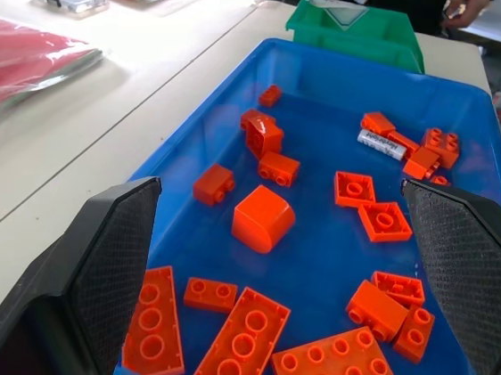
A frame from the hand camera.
Should a gripper that must stay clear of the small silver-grey battery @ (371, 139) avoid moving left from the orange brick @ (205, 294), as seen by the camera?
no
Suppose the picture is mirrored left-to-right. Is the small silver-grey battery @ (371, 139) then to the left or right of the orange brick @ (205, 294)?
left
If the orange brick @ (205, 294) were picked up and set down right beside the small silver-grey battery @ (371, 139), would it have moved mostly toward the camera or away from the camera?
away from the camera
Applying a synthetic depth-of-field filter focused right near the lens, which would lose more detail, the small silver-grey battery @ (371, 139) or the orange brick @ (205, 294)?
the small silver-grey battery
